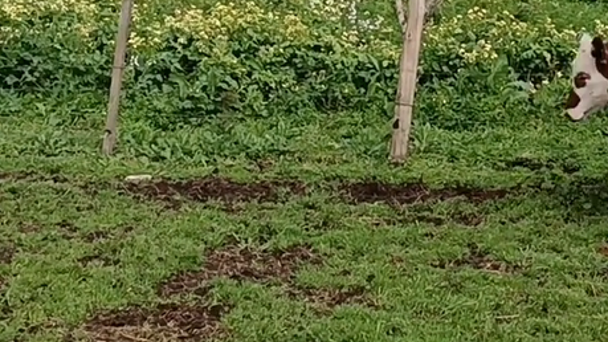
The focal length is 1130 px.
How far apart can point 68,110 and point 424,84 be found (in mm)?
3356

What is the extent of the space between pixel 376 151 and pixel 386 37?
350 centimetres

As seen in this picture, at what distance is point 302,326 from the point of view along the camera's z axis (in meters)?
5.22

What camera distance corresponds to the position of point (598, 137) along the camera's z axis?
31.3ft

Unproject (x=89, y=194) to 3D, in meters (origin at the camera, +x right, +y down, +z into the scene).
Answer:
(-1.46, 0.15, 8.08)

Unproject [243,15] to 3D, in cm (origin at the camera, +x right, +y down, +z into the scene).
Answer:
(-66, -171, 1250)

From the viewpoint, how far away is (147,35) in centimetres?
1195

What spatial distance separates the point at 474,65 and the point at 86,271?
5.71 metres

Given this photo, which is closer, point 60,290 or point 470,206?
point 60,290

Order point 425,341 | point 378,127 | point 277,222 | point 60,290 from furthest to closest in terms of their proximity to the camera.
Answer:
point 378,127 → point 277,222 → point 60,290 → point 425,341

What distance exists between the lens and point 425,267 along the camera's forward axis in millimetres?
6114

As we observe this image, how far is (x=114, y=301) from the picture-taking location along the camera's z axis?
5707 millimetres

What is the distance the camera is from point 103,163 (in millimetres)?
8999

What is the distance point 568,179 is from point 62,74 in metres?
5.58

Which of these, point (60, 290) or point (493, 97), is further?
point (493, 97)

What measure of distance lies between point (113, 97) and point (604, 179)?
396 cm

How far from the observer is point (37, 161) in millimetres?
9128

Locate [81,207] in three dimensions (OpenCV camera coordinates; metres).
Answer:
(-1.44, 0.23, 7.68)

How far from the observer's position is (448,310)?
5.37 meters

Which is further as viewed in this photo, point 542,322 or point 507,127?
point 507,127

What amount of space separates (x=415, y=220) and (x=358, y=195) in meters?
0.82

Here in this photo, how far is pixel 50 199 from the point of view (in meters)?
7.89

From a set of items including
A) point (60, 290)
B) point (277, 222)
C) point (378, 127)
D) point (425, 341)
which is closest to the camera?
point (425, 341)
